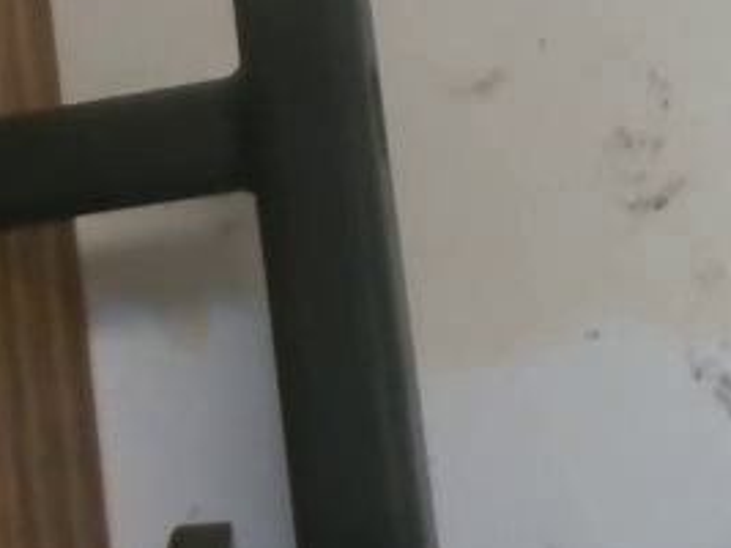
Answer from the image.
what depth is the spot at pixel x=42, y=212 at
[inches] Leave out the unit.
7.8

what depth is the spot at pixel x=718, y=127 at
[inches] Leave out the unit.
9.8

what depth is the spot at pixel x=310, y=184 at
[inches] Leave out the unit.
7.5

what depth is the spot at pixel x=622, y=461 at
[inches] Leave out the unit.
9.8

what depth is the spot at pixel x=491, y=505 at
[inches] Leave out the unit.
9.9

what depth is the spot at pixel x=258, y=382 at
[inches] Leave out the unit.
10.2

